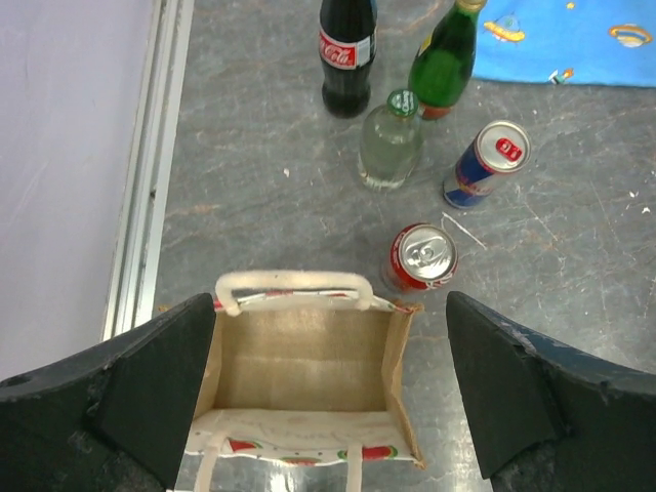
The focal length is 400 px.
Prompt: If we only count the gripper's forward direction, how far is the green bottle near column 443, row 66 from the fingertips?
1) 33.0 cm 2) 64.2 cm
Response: 1

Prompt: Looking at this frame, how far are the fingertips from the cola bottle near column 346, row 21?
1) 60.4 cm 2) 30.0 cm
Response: 2

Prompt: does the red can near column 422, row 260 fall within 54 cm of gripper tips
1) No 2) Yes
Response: 2

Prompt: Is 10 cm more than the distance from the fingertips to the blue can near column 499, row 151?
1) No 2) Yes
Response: 1

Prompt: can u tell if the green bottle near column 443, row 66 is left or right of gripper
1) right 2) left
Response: 1

